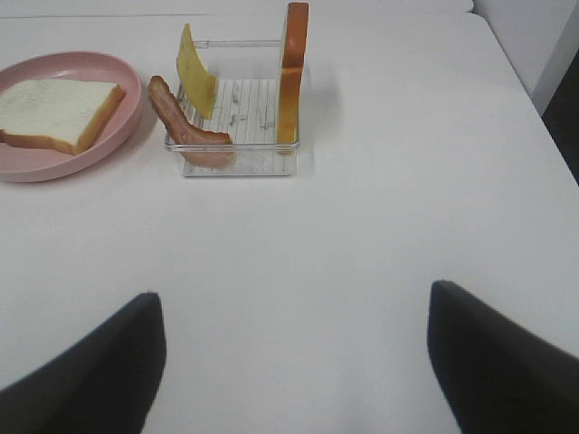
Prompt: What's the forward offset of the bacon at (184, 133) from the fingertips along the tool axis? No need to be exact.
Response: about 35 cm

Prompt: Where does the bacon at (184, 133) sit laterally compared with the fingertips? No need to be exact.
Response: left: 10 cm

